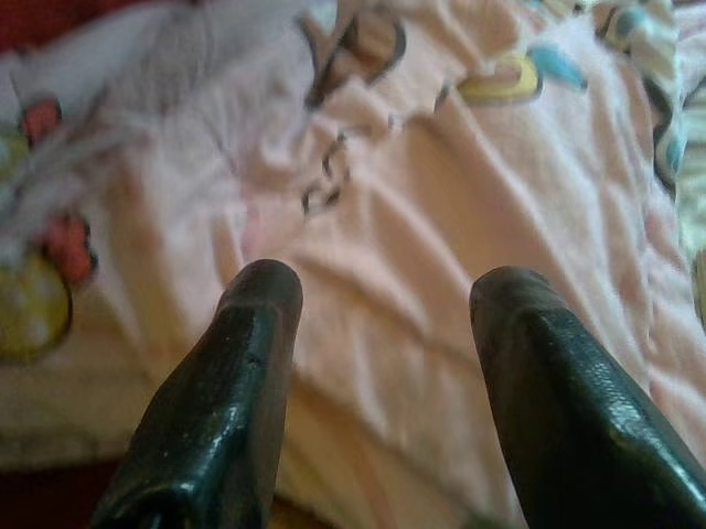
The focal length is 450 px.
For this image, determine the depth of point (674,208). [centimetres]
About 31.4 centimetres from the camera.

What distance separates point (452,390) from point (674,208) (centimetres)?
I'd say 22.8 centimetres.

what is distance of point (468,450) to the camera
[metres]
Maybe 0.213 metres.

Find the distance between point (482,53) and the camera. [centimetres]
It's 39.3 centimetres away.

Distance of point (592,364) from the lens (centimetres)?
6.1 centimetres.

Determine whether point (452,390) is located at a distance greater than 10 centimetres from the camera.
Yes

